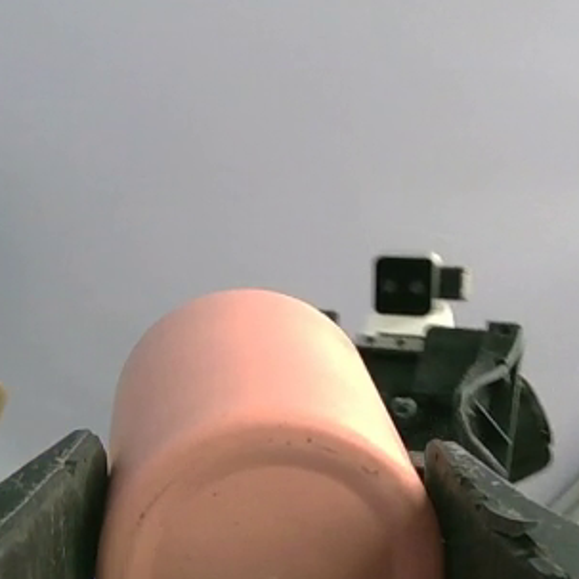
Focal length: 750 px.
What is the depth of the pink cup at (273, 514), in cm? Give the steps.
Actual size ≈ 5.3 cm
Opposite edges: (107, 514), (432, 514)
Size in the image = 432 − 107 = 325 px
Distance from the camera = focal length × actual size ÷ size in the image = 750 × 5.3 ÷ 325 = 12.2 cm
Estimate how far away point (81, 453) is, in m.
0.126
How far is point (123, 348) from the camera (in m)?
0.878
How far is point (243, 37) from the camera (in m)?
0.778
